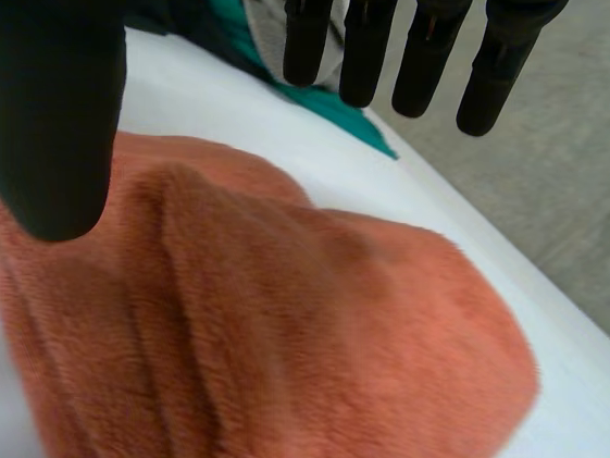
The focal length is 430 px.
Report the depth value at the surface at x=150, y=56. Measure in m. It's roughly 0.390 m from the lens.
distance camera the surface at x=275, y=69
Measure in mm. It's 506 mm away.
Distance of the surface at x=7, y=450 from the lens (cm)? Roughly 11.5 cm.
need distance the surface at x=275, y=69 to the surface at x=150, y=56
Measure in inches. It's about 6.3 in.
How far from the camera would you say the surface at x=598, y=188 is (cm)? Close to 59.3 cm.
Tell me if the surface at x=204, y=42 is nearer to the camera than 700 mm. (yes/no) Yes.
